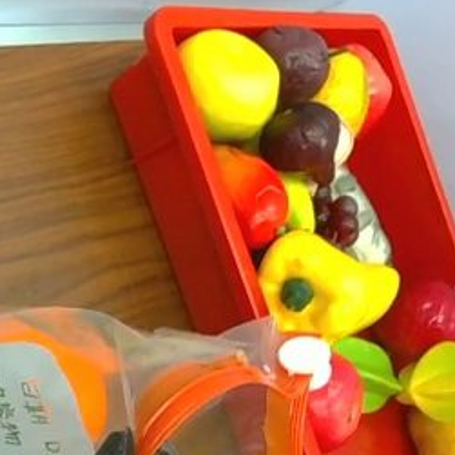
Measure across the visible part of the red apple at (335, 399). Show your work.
Actual span ≈ 6.2 cm
Edge pixels: (335, 354), (335, 448)
Span in pixels = 448 − 354 = 94 px
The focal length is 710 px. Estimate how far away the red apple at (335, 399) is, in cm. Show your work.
Depth = focal length × actual span / span in pixels = 710 × 6.2 / 94 = 46.8 cm
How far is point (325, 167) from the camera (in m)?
0.46
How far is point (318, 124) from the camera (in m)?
0.44
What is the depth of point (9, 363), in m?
0.18
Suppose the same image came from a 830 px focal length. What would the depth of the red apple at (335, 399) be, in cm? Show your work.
Depth = focal length × actual span / span in pixels = 830 × 6.2 / 94 = 54.7 cm
